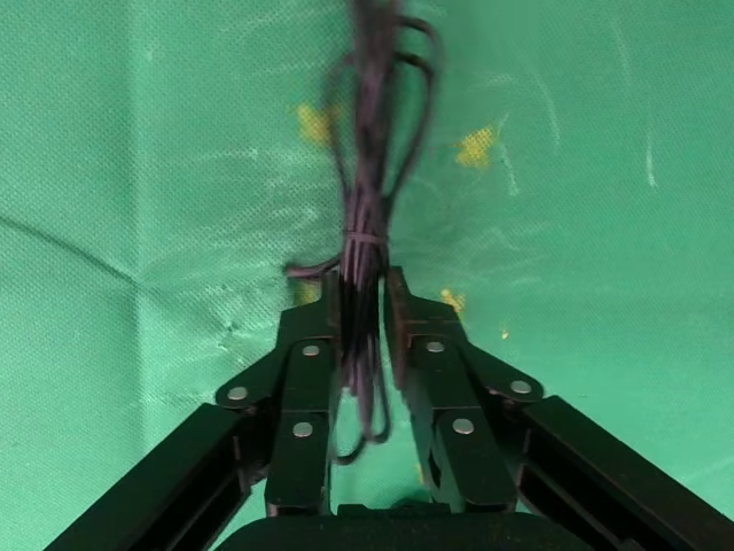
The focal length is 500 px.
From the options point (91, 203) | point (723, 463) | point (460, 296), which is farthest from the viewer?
point (723, 463)

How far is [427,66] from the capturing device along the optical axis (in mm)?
157

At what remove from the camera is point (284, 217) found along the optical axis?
6.31 inches

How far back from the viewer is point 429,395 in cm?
9.7

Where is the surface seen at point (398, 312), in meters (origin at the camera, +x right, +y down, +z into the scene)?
(0.008, 0.010, 0.129)

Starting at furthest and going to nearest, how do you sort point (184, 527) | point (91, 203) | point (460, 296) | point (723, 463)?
point (723, 463) → point (460, 296) → point (91, 203) → point (184, 527)

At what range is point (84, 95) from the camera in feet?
0.441

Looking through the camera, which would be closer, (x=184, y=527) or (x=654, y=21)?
(x=184, y=527)

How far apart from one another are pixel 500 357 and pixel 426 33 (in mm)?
121

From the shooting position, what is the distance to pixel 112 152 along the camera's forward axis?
0.141m

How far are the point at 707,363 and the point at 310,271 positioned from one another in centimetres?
18.5

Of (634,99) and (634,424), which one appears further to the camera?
(634,424)

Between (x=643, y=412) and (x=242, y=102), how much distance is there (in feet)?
0.701

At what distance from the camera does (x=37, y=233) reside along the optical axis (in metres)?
0.142

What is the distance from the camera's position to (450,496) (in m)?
0.080

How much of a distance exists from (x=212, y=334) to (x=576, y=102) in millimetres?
146

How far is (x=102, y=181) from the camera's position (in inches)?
5.61

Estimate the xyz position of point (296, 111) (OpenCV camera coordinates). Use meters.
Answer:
(-0.022, -0.050, 0.151)

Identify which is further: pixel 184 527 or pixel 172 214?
pixel 172 214

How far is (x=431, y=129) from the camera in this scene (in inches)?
6.47

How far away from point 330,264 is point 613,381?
0.137m

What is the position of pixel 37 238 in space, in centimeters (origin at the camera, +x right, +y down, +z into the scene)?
(-9.9, -1.1, 14.2)

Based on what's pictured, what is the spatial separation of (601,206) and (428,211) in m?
0.068
